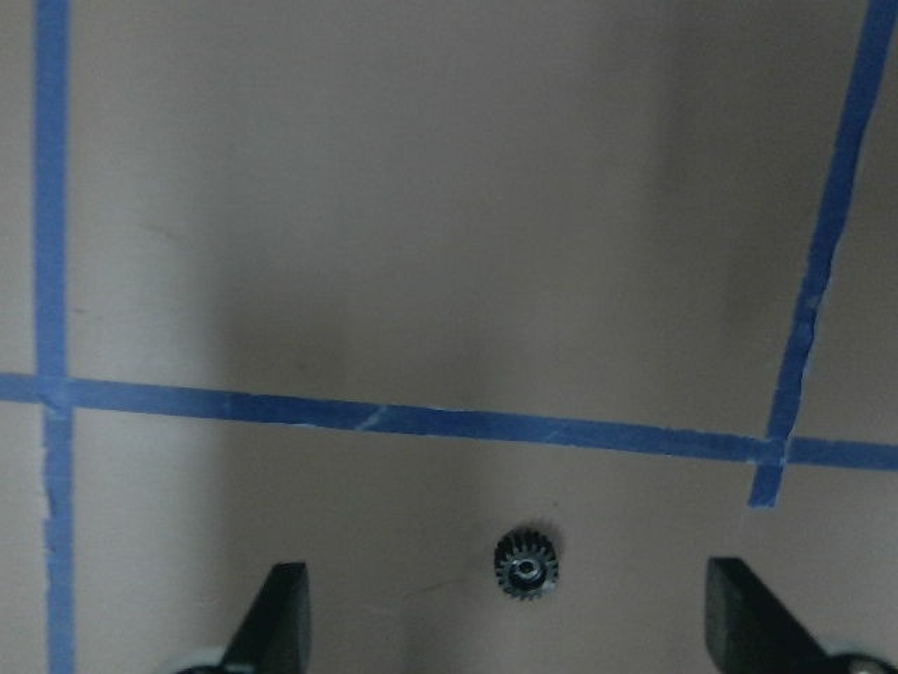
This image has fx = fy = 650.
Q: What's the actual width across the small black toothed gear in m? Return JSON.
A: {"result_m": 0.022}
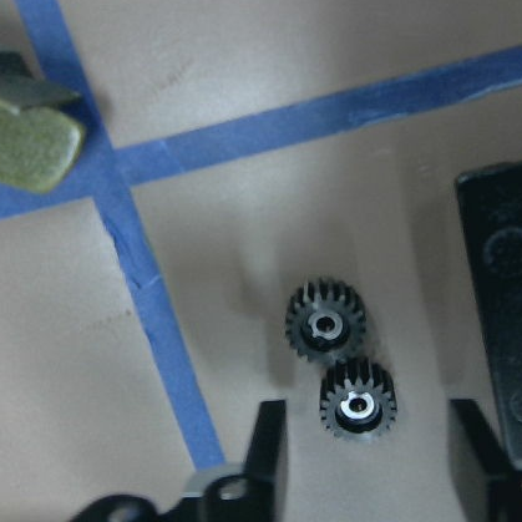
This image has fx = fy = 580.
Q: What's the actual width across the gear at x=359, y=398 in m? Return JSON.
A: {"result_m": 0.021}
